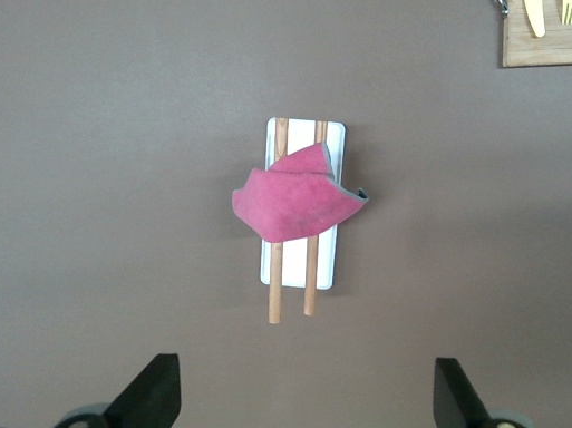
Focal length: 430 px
What is the depth gap between the gripper fingertips and the cloth at (293, 205), along the approach direction only?
12.4 inches
Is the cloth at (293, 205) to your left, gripper-wise? Reply YES or NO.
YES
